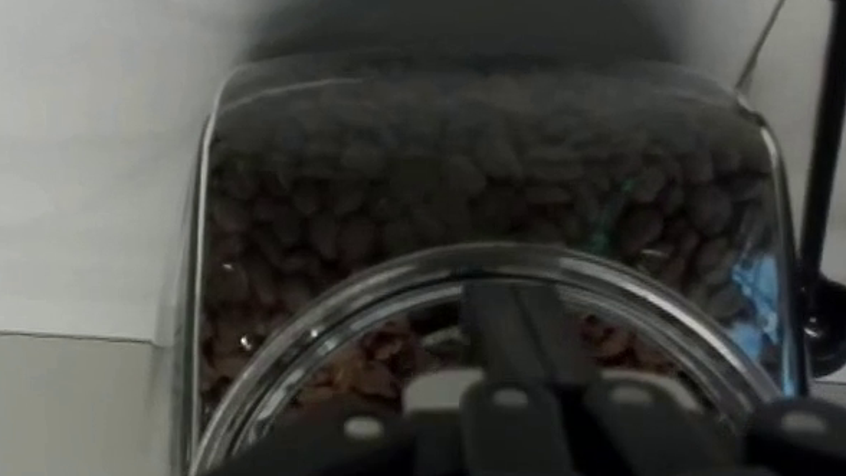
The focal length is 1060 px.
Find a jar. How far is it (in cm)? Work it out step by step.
Position in the image: (407, 176)
Opposite edges: (187, 270), (786, 212)
Apparent size = sqrt((786 - 187)**2 + (270 - 212)**2) = 602 px
Actual size ~ 12.7 cm
Depth = focal length * actual size / apparent size = 1060 * 12.7 / 602 = 22.4 cm
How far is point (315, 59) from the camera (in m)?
0.265
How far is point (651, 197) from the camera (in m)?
0.216
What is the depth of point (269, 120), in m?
0.235
